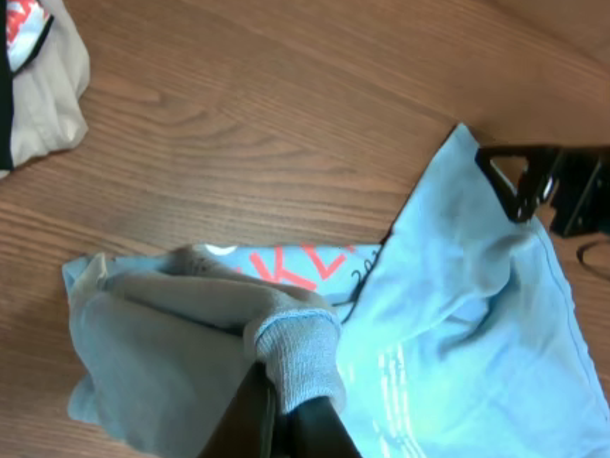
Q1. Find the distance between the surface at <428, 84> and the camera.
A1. That's 47.9 cm.

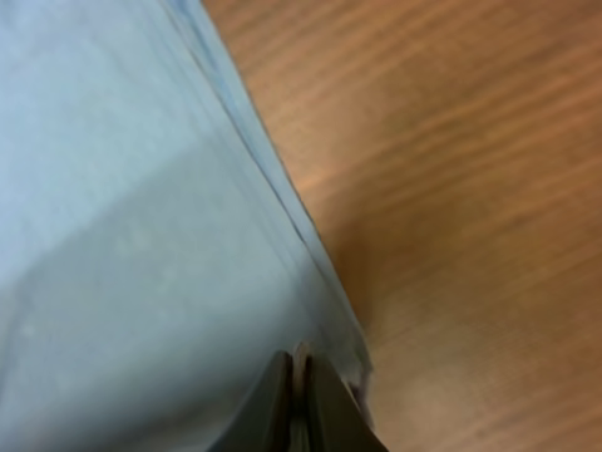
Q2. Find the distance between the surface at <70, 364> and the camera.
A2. That's 24.2 cm.

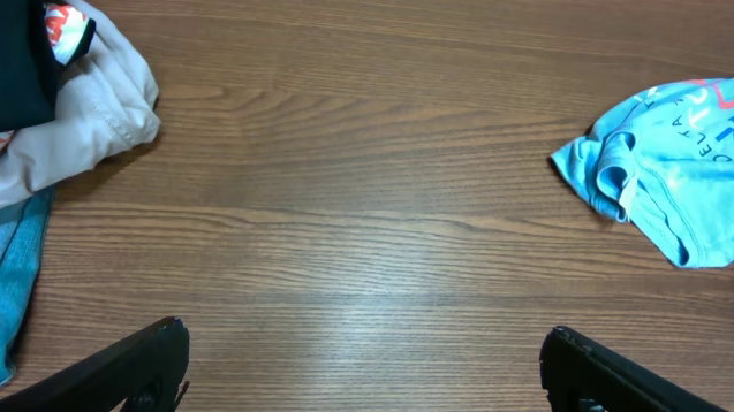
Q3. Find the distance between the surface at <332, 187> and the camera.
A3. That's 33.7 cm.

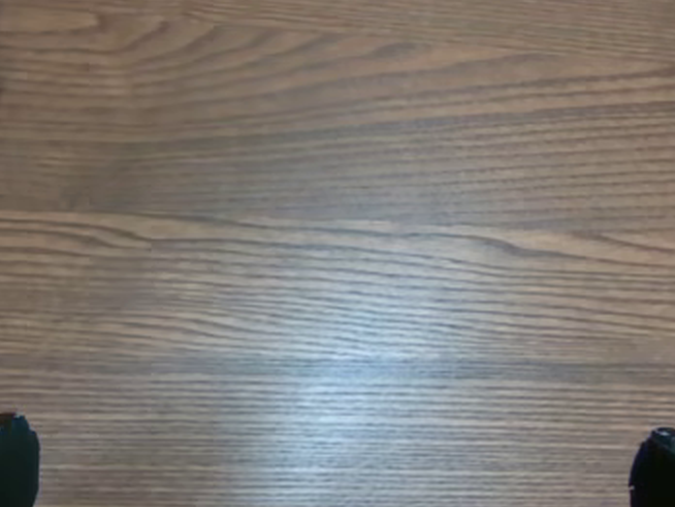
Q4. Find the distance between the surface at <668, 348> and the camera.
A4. That's 34.1 cm.

